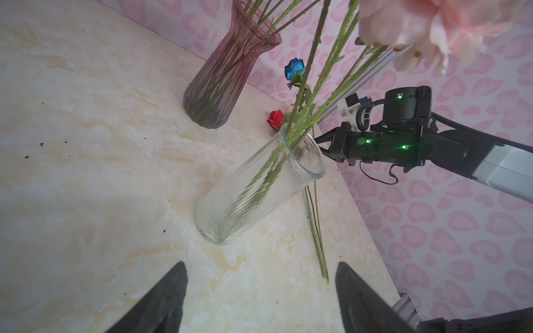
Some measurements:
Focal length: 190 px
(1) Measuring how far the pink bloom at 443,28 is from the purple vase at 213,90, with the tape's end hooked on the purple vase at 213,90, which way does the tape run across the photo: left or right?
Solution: Right.
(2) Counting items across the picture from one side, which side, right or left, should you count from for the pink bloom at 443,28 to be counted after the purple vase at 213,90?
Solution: Left.
